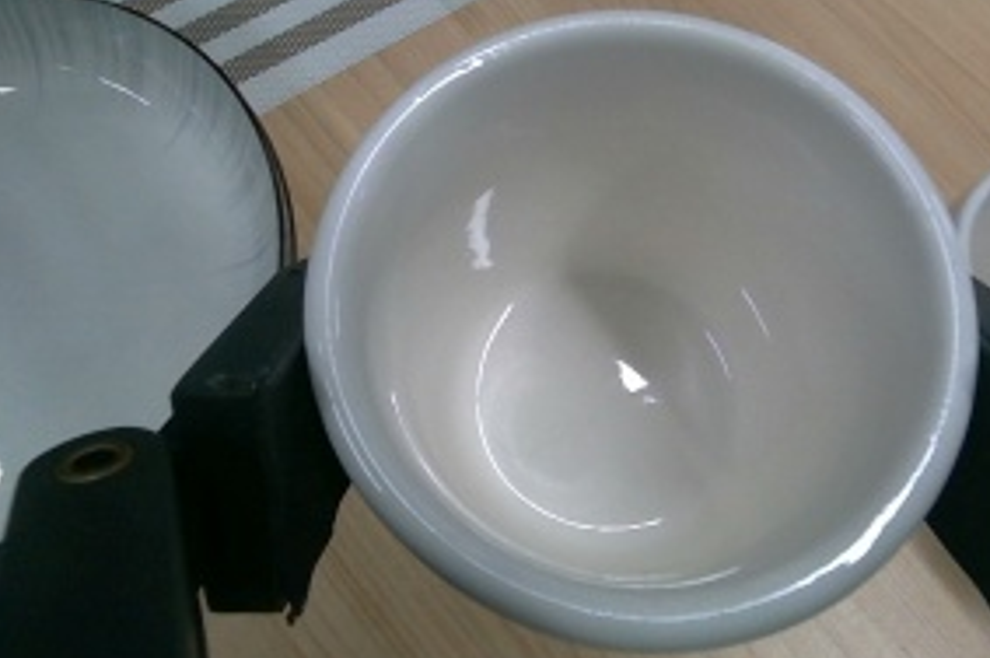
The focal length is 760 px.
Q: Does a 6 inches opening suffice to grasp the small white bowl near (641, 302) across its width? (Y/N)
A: Y.
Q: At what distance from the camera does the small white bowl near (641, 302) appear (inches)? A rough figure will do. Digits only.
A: 4
